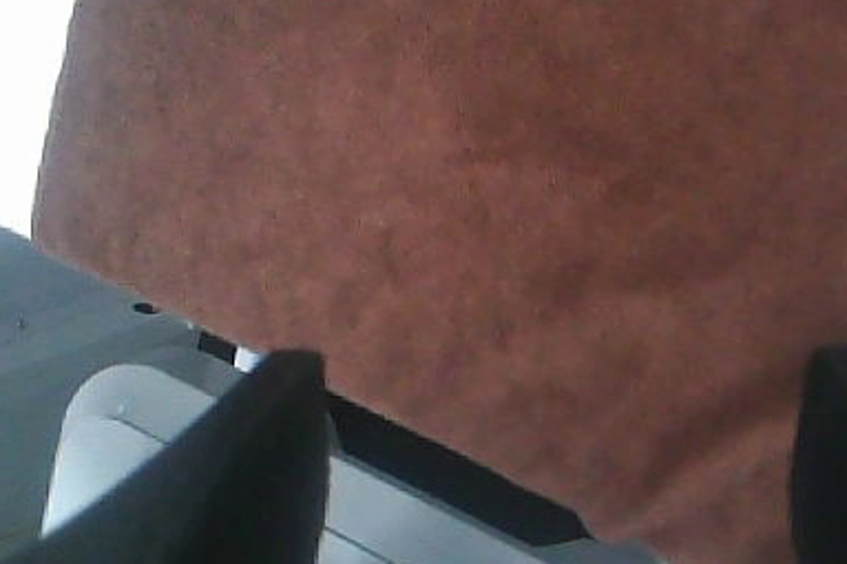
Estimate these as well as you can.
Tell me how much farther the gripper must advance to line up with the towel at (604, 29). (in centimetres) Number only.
18.0
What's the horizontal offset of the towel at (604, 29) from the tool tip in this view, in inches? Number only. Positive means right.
0.6
